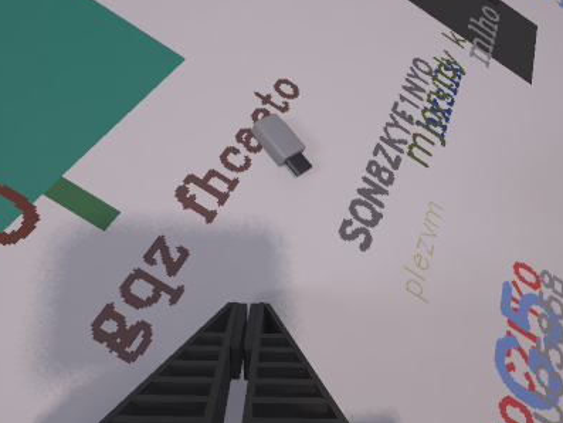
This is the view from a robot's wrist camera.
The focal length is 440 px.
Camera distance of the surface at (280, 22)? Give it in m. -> Roughly 0.198 metres.
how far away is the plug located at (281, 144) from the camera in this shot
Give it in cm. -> Roughly 15.6 centimetres.
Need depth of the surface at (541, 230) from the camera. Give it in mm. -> Estimated at 196 millimetres.
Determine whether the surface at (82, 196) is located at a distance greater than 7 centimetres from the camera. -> yes
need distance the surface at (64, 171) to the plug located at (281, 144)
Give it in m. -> They're about 0.070 metres apart.
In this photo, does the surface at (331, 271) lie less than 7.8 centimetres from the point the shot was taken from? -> no
